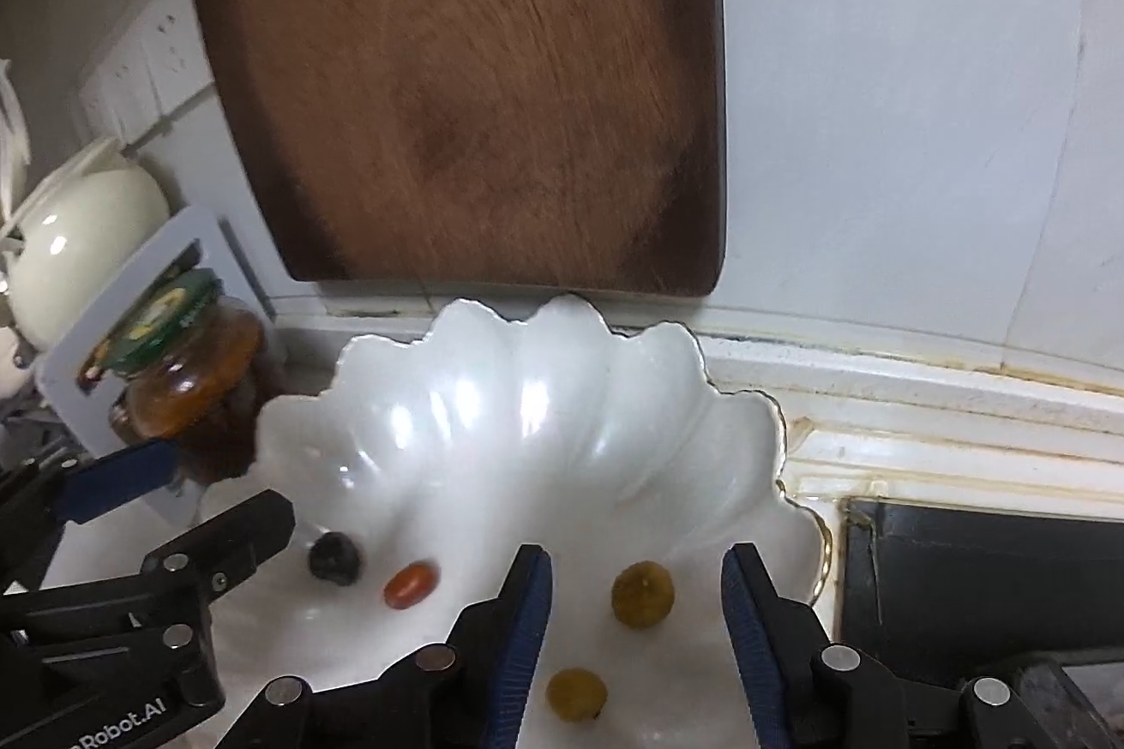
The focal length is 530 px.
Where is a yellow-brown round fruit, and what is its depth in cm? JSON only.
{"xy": [642, 594], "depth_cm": 20.2}
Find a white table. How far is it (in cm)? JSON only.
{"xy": [929, 418], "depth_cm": 25.9}
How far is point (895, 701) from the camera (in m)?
0.06
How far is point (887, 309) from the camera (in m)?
0.24
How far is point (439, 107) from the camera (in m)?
0.18
